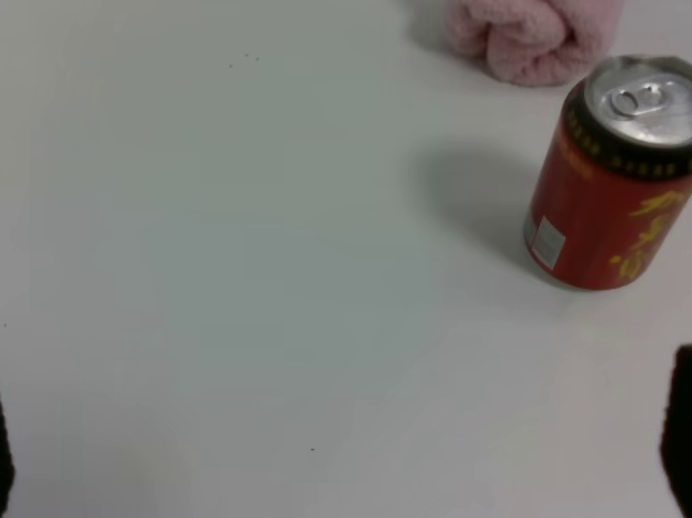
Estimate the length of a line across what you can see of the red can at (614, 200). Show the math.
Actual span ≈ 12.2 cm
Edges: (585, 289), (663, 56)
Apparent span = √((663 − 585)² + (289 − 56)²) = 246 px
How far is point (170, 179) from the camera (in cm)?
47.0
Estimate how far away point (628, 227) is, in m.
0.369
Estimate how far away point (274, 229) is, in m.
0.447
